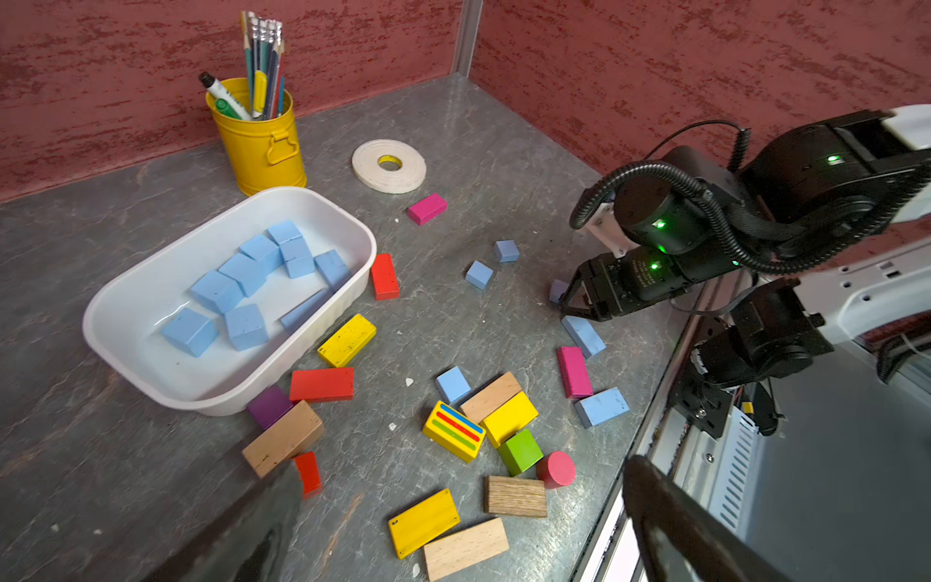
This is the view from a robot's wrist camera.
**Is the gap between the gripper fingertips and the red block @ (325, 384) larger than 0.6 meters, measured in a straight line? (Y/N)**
N

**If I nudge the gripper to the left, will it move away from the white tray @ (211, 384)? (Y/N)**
N

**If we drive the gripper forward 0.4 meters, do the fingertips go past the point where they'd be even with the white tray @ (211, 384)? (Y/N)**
Y

